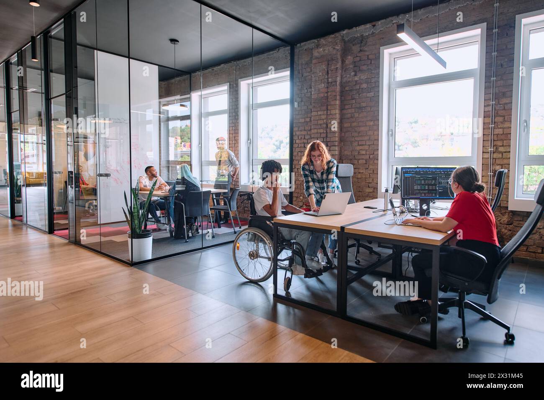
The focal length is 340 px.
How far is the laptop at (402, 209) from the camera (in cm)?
310.5
